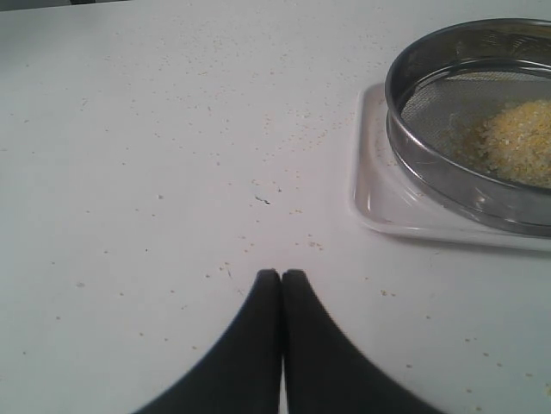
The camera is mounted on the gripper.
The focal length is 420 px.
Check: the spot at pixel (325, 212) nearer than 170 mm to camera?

nope

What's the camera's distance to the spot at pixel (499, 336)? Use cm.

approximately 23.9 cm

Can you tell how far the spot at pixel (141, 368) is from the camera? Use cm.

approximately 24.5 cm

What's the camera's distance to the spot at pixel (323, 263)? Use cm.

approximately 28.4 cm

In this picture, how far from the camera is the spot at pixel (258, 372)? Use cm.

approximately 7.0 cm

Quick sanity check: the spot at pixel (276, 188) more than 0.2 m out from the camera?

yep

